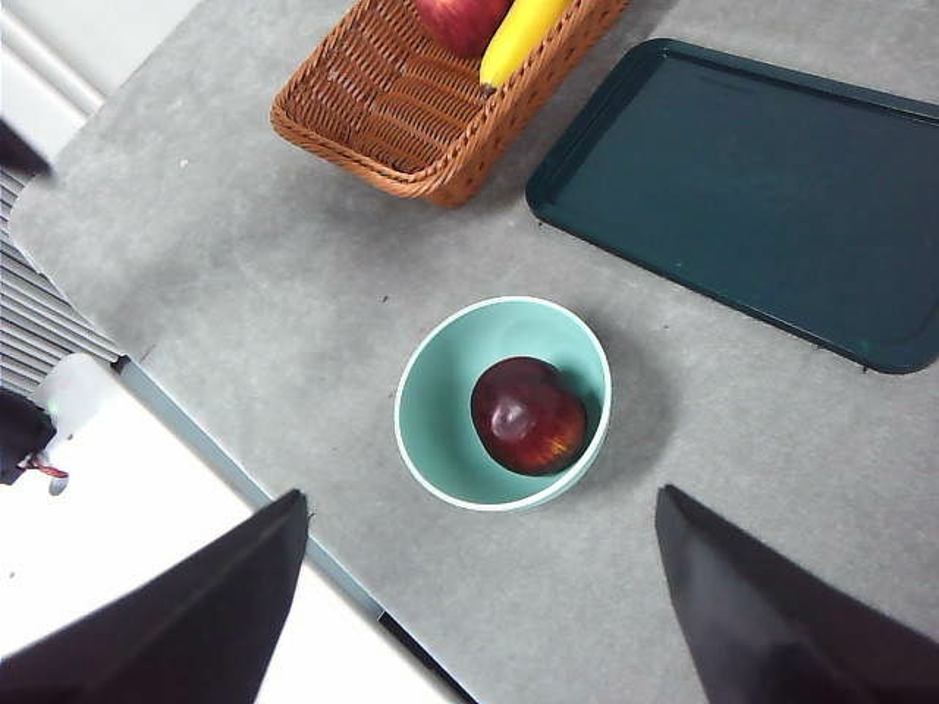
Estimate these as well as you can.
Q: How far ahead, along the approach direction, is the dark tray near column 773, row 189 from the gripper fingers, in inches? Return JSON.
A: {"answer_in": 11.9}
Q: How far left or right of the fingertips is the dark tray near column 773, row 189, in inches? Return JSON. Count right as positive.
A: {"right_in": 6.9}
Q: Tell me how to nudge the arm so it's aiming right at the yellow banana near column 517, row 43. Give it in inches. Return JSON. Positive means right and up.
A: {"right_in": 1.0, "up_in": 4.1}
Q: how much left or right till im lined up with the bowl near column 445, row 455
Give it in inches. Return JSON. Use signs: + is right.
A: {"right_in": -0.8}
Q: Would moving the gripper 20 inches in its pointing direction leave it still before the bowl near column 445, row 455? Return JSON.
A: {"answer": false}
